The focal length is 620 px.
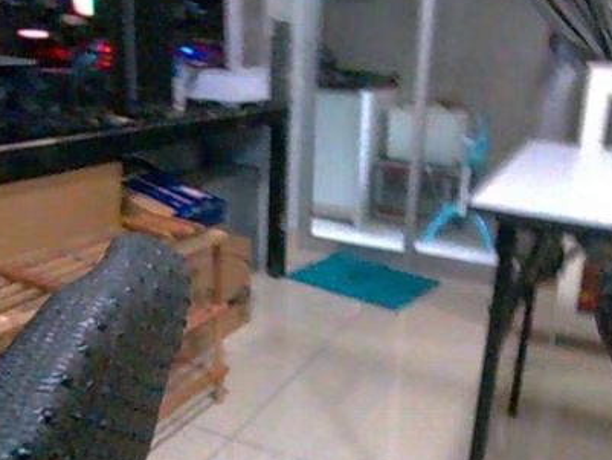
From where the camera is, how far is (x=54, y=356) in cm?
6.7

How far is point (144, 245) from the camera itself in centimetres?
9.9

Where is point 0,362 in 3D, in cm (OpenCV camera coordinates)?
(-3.2, 1.4, 6.7)

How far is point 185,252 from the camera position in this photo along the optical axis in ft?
4.434

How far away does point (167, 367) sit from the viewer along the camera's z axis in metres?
0.089

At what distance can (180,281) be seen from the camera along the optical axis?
0.100m

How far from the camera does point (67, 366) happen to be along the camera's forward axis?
6.7 cm

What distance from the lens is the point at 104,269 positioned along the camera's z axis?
8.7 cm

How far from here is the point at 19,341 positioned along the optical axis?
7.0 cm

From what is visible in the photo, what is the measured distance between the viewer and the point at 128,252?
9.4cm
